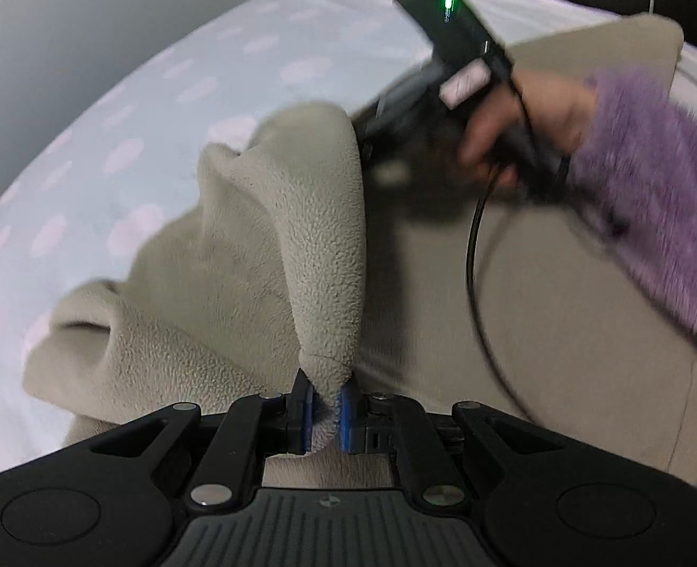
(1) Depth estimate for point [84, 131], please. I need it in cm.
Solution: 51.6 cm
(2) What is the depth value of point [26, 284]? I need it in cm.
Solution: 31.6 cm
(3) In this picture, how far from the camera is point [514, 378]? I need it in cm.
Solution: 17.1 cm
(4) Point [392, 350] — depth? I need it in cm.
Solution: 19.8 cm
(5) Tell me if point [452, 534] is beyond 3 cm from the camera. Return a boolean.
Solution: true
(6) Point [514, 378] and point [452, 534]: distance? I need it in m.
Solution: 0.138 m
